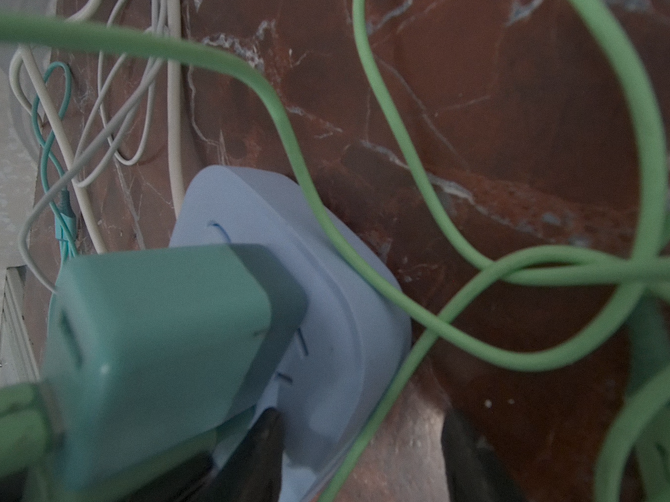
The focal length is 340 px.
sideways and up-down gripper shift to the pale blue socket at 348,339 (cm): left: 0.2; up: 2.8
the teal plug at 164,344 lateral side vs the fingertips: left
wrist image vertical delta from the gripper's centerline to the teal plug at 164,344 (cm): up: 4.1
